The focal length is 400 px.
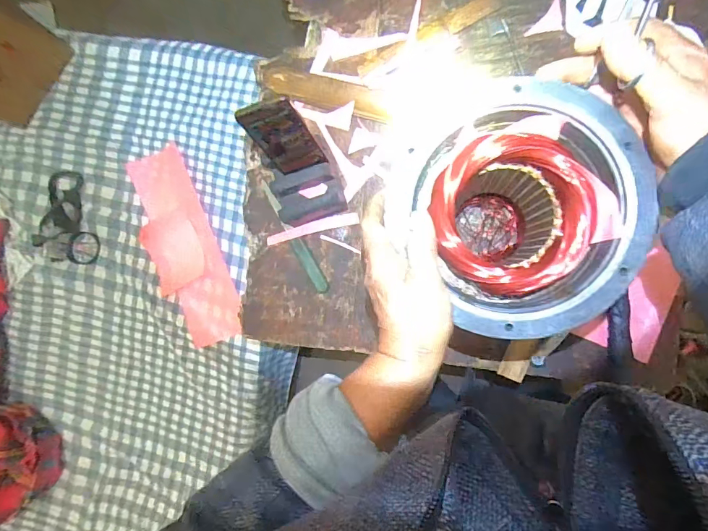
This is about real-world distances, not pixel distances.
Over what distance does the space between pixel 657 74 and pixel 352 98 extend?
1.676ft

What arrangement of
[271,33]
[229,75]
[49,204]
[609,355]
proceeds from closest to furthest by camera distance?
[609,355] < [229,75] < [49,204] < [271,33]

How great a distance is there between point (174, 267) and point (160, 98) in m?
0.401

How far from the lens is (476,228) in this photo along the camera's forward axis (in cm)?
65.5

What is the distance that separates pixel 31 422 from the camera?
1072mm

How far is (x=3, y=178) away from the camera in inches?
41.84

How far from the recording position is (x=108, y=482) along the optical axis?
3.503 feet

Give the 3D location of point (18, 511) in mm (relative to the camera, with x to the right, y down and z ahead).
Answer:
(-869, 639, 1103)

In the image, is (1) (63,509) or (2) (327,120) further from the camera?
(1) (63,509)

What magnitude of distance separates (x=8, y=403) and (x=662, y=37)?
1.449 meters

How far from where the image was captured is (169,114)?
98.3 cm

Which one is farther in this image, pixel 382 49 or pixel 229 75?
pixel 229 75

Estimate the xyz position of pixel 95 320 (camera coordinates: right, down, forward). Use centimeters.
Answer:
(-63.9, 13.8, 104.3)

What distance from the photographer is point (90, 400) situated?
1.059m

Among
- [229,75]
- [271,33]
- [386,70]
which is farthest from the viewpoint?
[271,33]

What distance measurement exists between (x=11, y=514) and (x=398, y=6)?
150.2 cm

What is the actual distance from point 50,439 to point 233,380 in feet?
1.732

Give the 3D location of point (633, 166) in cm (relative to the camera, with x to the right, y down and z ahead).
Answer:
(22.2, -7.9, 30.8)

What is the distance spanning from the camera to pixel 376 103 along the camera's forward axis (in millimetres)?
679

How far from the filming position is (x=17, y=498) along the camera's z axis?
1088 millimetres

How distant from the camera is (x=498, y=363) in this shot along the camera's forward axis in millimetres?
647

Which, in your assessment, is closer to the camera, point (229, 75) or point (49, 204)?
point (229, 75)

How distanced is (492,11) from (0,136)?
119.2 cm
